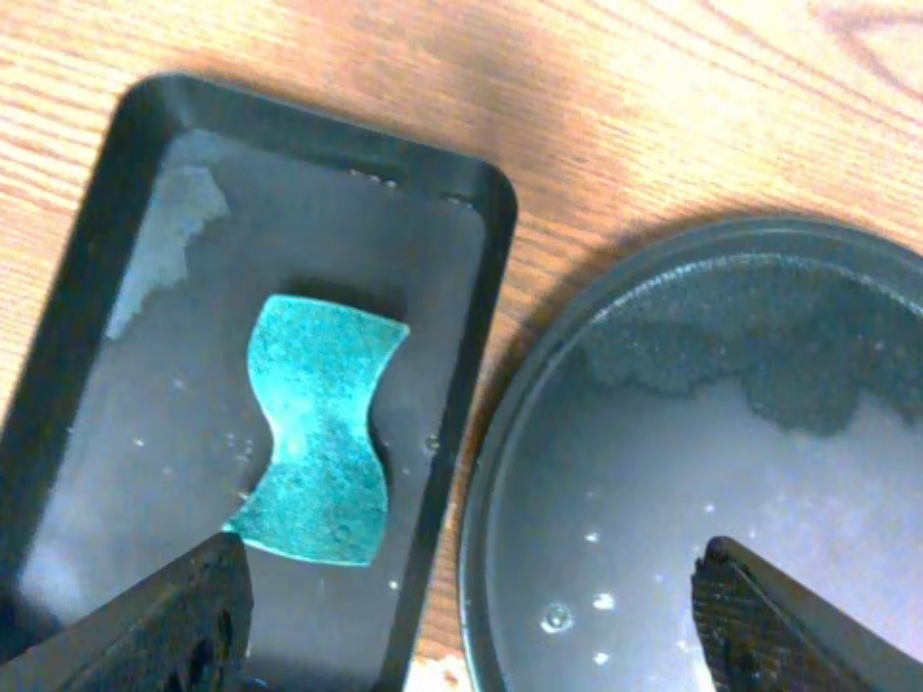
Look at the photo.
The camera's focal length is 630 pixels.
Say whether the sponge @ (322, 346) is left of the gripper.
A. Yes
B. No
A

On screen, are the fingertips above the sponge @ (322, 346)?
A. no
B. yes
A

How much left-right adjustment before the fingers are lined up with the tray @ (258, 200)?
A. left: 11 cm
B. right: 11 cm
A

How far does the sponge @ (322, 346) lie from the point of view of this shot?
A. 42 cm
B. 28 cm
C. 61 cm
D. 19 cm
B

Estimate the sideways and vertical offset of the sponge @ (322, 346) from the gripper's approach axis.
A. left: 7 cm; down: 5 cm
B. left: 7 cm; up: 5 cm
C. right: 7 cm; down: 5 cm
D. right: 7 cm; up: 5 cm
A

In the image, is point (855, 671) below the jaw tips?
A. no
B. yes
B

